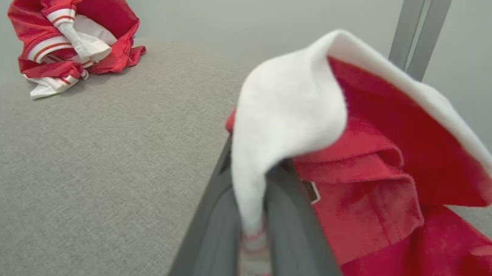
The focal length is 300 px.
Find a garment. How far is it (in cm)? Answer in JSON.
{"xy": [75, 20], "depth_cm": 41.4}
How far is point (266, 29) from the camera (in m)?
0.800
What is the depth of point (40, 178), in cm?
28.5
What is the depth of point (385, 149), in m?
0.118
